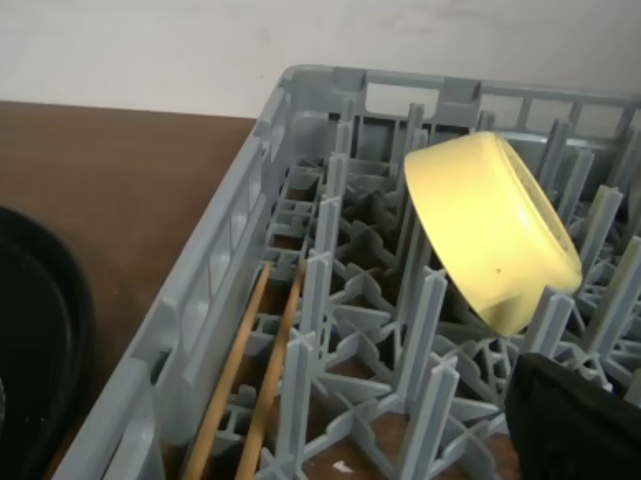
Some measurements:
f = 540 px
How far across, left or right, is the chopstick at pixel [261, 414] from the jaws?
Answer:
right: 0.4 centimeters
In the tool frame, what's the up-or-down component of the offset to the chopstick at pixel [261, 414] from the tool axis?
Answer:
down: 14.0 centimeters
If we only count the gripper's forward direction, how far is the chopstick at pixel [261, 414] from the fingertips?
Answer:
11.8 centimeters
